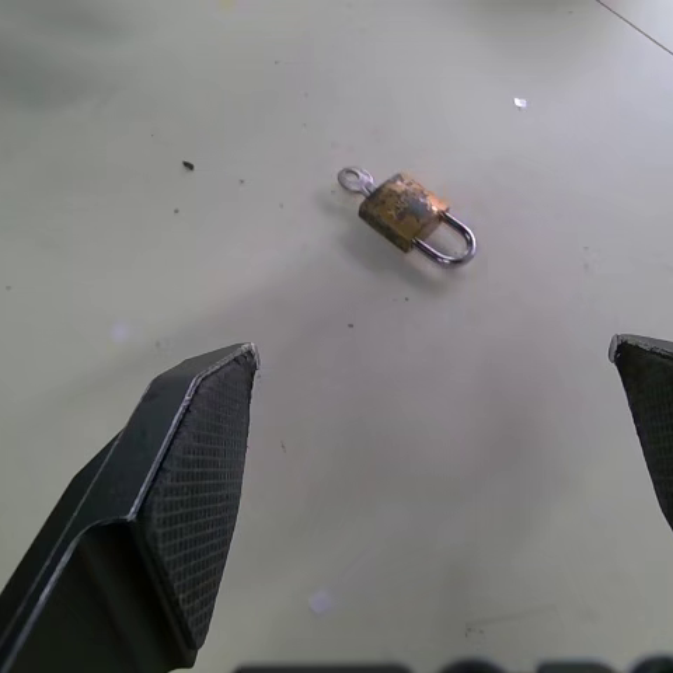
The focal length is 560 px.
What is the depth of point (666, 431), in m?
0.085
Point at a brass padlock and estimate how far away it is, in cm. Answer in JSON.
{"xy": [398, 209], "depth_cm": 19.7}
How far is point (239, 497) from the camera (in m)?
0.087
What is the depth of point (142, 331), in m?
0.171
